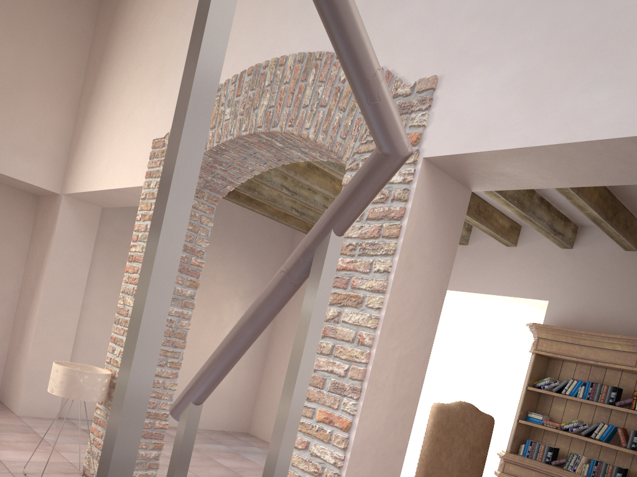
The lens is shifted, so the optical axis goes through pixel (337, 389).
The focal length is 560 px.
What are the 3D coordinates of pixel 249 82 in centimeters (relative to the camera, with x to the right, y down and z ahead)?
(-52, -182, 334)

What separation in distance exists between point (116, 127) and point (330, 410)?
367cm

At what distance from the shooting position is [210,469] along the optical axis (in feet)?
17.6

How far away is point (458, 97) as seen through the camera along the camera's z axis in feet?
7.39

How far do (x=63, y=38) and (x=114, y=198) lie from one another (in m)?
1.70

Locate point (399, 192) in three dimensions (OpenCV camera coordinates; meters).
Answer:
(0.26, -0.83, 2.39)

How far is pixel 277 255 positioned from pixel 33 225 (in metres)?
2.84

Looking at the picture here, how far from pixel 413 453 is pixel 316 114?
7081mm

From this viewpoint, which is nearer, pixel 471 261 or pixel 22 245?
pixel 471 261

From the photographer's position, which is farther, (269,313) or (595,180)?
(595,180)

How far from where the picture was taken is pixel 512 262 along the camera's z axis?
17.2ft

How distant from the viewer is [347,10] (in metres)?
0.73

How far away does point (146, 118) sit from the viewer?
14.2 ft

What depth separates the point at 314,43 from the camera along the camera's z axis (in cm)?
296

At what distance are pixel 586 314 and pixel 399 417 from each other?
9.37ft

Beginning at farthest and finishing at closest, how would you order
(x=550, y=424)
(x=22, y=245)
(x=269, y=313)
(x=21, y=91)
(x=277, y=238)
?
(x=277, y=238) → (x=22, y=245) → (x=21, y=91) → (x=550, y=424) → (x=269, y=313)

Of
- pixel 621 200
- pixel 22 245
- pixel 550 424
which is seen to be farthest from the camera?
pixel 22 245

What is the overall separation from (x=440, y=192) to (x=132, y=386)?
6.98 ft

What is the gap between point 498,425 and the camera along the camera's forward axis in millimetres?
8345

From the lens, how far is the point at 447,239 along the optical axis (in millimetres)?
2569

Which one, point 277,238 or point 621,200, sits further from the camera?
point 277,238

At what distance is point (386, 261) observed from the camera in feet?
7.86

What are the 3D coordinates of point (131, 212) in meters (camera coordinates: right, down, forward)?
(-2.21, -1.90, 6.05)
